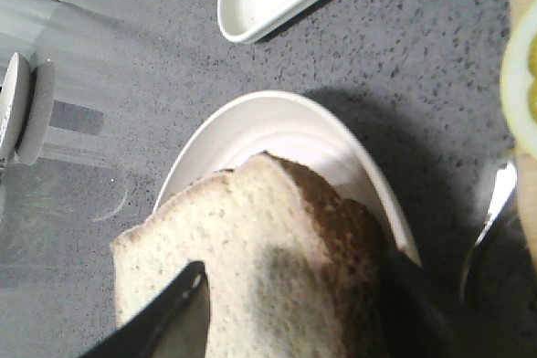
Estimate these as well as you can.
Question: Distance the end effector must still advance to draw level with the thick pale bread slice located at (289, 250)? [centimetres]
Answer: 0.8 centimetres

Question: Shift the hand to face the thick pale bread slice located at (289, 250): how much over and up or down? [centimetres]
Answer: 0.3 centimetres to the left, then 0.7 centimetres up

